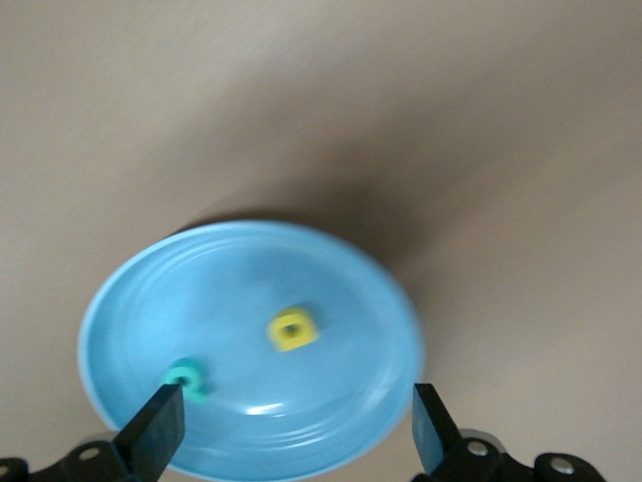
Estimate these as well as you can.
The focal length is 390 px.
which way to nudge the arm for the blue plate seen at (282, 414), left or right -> left
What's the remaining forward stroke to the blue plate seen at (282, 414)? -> about 0.10 m
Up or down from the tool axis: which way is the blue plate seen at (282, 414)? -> down
